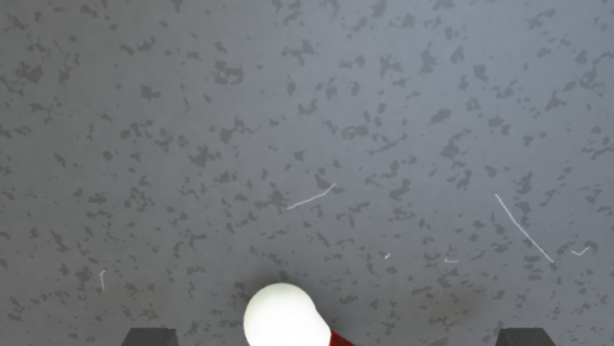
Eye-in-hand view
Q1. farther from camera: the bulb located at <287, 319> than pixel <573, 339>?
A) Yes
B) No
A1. B

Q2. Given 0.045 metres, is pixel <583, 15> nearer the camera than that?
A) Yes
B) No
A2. B

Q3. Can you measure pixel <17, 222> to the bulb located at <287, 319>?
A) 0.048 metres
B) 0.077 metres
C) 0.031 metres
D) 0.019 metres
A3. B

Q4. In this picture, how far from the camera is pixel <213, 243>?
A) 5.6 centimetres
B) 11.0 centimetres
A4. B

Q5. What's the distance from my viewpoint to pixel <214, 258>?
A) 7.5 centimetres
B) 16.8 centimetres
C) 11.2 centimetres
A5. C

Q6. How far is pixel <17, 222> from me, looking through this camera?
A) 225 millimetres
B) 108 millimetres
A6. B

